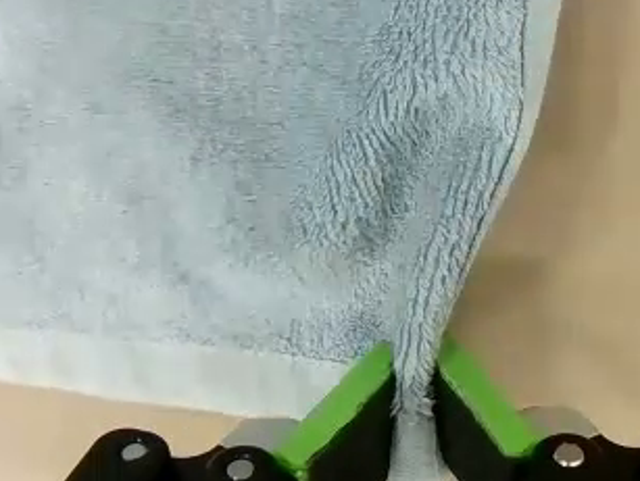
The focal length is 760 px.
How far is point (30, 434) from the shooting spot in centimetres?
20.3

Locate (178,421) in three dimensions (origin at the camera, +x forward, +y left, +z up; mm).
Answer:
(191, 37, -47)

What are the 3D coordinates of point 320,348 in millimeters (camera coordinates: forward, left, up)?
(172, 0, -25)

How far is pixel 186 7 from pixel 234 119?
0.026 metres

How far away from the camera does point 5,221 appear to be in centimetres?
17.8

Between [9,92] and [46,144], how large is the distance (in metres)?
0.015

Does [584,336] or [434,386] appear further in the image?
[584,336]

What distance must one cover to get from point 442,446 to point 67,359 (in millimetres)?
100

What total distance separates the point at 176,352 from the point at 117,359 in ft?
0.056

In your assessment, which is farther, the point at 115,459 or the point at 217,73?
the point at 217,73

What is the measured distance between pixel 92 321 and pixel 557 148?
118 millimetres

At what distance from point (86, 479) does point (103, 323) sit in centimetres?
7.8

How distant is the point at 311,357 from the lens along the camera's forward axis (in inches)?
6.85

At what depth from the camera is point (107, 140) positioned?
6.56 inches

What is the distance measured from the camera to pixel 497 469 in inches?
4.59

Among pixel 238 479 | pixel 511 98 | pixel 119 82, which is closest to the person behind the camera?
pixel 238 479

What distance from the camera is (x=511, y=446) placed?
0.113m

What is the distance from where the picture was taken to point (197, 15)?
154 mm

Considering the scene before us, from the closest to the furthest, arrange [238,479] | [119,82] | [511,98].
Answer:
[238,479]
[511,98]
[119,82]

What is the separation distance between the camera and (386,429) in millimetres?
142

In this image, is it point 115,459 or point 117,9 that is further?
point 117,9

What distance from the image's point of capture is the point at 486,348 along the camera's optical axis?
171mm

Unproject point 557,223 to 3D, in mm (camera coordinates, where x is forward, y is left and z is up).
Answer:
(157, -51, 3)
